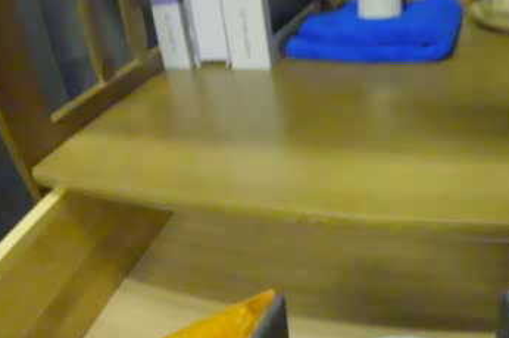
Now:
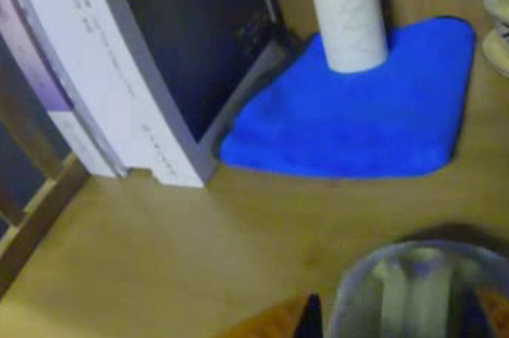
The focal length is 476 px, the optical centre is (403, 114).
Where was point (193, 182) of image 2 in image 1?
[262, 64]
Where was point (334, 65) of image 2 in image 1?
[363, 14]
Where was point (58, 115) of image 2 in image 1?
[161, 8]
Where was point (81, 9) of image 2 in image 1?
out of view
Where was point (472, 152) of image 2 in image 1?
[464, 54]
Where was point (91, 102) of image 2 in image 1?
out of view
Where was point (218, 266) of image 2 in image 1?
[288, 98]
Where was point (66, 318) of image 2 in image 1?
[146, 133]
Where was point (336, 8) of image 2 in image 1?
out of view
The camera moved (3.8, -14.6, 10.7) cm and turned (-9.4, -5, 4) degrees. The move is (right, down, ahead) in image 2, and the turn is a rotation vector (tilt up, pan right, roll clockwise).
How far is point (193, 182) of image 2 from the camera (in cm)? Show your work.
Match in image 1: (262, 64)
Lens distortion: too large to triangulate
Estimated depth ≈ 25.9 cm
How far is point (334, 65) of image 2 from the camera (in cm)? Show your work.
Match in image 1: (363, 14)
Lens distortion: too large to triangulate
Estimated depth ≈ 31.9 cm
